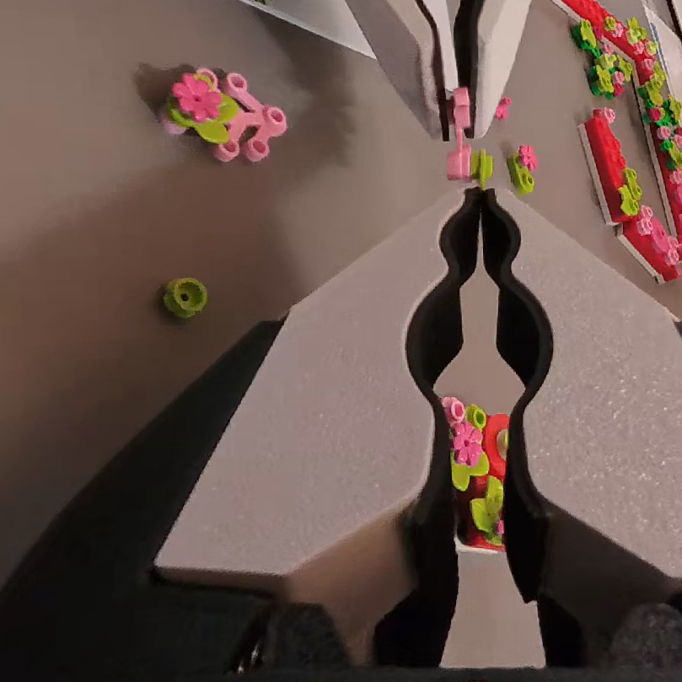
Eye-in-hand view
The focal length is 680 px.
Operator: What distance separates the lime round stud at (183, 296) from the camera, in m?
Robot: 0.141
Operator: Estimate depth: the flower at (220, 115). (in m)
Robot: 0.148
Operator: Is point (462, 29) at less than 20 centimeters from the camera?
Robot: Yes
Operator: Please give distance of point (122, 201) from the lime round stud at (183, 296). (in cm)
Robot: 2.1
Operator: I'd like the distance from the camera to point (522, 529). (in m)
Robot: 0.076
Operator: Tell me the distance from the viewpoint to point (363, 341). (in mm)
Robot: 95
